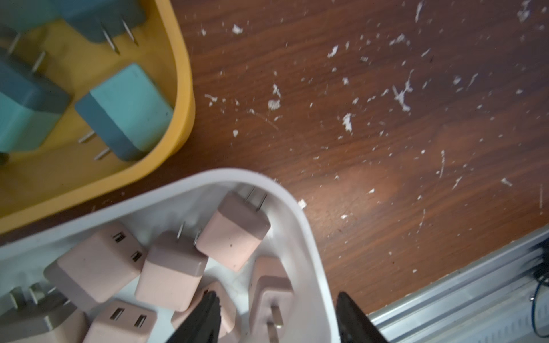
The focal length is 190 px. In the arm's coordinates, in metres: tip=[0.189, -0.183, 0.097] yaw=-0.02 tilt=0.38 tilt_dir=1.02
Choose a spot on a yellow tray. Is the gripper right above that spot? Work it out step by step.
Yellow tray: pixel (52, 177)
Where the gripper would land: (261, 249)
Offset right in the picture ≈ -0.147 m
Offset up in the picture ≈ 0.050 m
Picture right, in the arm's axes = (cos(yaw), sin(yaw)) = (cos(-0.02), sin(-0.02)) = (1.000, -0.020)
Picture up, in the arm's axes = (-sin(yaw), cos(yaw)) = (0.020, 1.000)
Move = offset right * picture right + offset up * picture up = -0.147 * (1.000, -0.020) + 0.050 * (0.020, 1.000) = (-0.146, 0.053) m
New position = tip + move = (0.189, -0.183) + (-0.146, 0.053) = (0.043, -0.130) m
Length of the move = sqrt((-0.146)^2 + 0.053^2) = 0.155 m
Lined up (within 0.02 m)? 0.155 >= 0.02, so no
